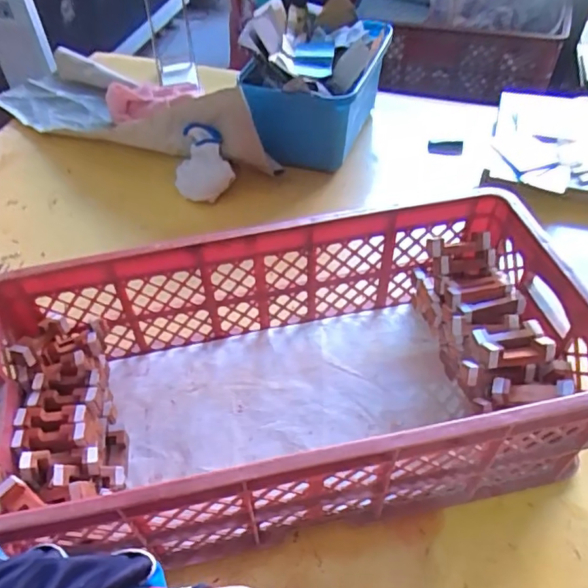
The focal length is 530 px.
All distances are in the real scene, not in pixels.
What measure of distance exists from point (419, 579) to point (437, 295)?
0.353 m

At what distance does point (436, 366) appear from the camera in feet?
2.309

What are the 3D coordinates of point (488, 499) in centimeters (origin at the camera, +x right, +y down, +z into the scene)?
(22.2, 24.0, 57.8)

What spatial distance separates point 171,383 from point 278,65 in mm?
594

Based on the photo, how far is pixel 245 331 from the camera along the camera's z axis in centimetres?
74.9

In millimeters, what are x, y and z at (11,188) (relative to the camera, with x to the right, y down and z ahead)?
(-533, -184, 1013)

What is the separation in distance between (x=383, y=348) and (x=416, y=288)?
3.84 inches

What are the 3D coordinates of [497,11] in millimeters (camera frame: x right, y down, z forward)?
(510, -689, 1490)

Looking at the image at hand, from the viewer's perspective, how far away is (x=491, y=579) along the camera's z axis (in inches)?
20.33

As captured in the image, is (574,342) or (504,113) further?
(504,113)

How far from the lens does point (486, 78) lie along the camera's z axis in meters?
1.509

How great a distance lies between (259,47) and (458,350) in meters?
0.649

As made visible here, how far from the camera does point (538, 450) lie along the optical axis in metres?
0.536

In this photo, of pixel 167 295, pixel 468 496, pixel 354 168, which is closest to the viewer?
pixel 468 496

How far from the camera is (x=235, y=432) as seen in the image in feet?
2.061

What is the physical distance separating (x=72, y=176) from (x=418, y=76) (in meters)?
0.978

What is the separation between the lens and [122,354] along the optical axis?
2.374 feet

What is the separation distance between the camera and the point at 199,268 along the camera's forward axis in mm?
660

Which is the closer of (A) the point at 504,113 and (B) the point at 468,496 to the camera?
(B) the point at 468,496

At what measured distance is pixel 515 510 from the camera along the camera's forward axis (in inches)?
22.47

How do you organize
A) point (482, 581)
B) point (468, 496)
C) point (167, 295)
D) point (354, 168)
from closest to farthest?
point (482, 581)
point (468, 496)
point (167, 295)
point (354, 168)

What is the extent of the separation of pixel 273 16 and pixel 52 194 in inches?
21.45

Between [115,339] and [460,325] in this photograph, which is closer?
[460,325]
